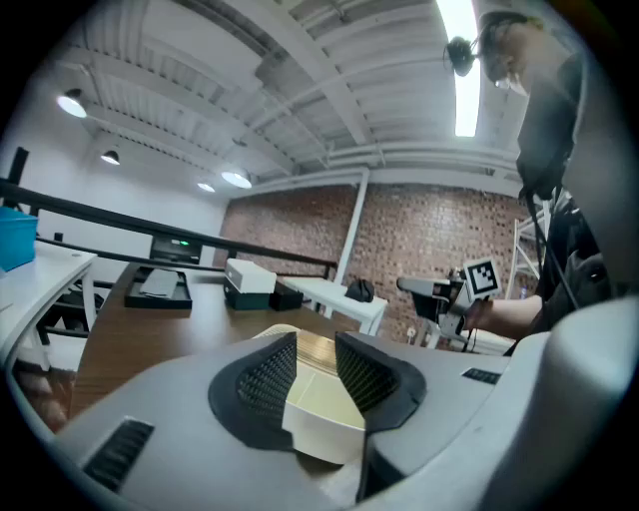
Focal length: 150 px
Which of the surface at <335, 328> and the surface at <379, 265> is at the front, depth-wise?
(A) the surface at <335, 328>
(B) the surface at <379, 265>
A
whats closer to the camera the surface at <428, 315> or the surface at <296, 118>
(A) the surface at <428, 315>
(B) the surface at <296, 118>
A
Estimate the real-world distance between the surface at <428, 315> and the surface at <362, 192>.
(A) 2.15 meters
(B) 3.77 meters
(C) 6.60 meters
A
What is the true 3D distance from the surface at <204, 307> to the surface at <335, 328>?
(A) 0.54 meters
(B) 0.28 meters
A
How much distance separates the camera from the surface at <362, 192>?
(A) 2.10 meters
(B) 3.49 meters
A
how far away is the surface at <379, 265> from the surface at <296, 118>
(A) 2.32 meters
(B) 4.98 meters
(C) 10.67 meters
A
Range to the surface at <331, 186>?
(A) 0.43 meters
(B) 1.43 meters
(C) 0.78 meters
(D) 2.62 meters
D
